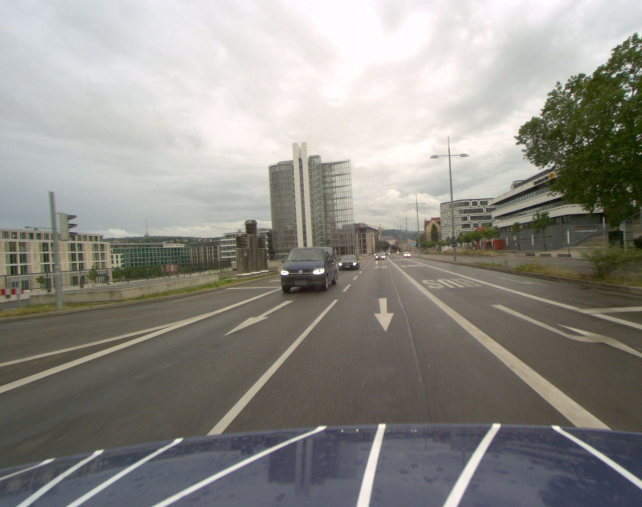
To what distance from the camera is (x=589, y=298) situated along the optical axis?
34.6 ft

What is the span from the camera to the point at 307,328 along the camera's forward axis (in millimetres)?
7878

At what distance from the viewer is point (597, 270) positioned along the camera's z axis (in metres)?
10.7

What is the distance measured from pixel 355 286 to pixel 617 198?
26903 mm

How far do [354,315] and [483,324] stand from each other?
339 cm

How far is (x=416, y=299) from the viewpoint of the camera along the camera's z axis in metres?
13.1

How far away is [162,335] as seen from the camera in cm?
848

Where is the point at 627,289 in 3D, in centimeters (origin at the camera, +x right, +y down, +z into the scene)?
(1051, 123, 987)

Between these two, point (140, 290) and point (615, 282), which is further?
point (140, 290)

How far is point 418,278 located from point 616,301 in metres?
14.3

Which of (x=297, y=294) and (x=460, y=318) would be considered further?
(x=297, y=294)

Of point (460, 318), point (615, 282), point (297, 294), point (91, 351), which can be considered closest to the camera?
point (91, 351)

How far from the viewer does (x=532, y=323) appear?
7545 millimetres

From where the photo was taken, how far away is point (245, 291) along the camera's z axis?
17610 mm

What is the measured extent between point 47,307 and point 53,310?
2.29 ft

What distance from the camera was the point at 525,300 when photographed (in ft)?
36.3

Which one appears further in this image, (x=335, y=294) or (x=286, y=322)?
(x=335, y=294)

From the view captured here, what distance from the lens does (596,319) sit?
287 inches

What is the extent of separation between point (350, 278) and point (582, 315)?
1497 cm

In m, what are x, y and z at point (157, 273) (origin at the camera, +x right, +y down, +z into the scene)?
(-12.73, 1.67, 30.45)

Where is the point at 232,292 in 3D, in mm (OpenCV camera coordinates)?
(-3926, 1863, 16951)

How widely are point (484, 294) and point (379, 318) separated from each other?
6061 millimetres

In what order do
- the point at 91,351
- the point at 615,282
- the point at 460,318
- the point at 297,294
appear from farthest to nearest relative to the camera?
the point at 297,294 > the point at 615,282 > the point at 460,318 > the point at 91,351
